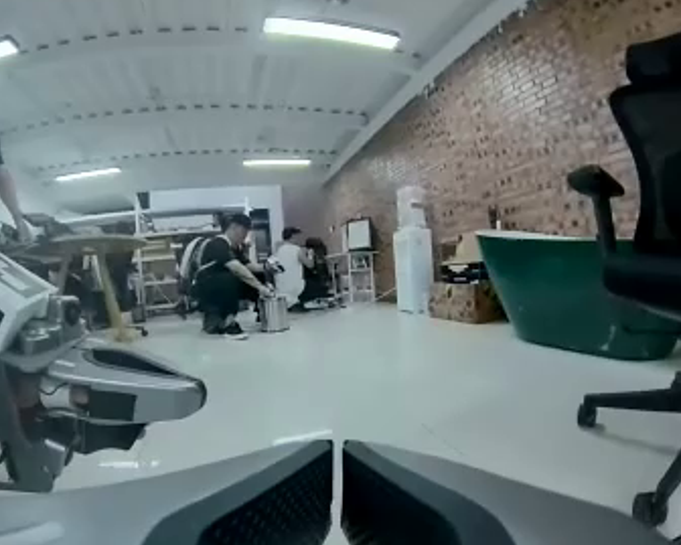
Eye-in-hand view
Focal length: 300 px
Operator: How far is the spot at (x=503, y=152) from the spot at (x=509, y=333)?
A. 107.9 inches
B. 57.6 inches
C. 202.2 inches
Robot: B. 57.6 inches
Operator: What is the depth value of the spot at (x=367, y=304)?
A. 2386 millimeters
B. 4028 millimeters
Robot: B. 4028 millimeters
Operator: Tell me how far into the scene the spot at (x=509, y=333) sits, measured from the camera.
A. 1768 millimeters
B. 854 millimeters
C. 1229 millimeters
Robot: A. 1768 millimeters
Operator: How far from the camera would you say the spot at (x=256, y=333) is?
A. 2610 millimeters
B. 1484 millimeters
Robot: A. 2610 millimeters
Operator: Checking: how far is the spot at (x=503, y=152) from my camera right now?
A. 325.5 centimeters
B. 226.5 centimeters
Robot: B. 226.5 centimeters
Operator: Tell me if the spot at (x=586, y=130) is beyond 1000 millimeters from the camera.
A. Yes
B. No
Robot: A. Yes
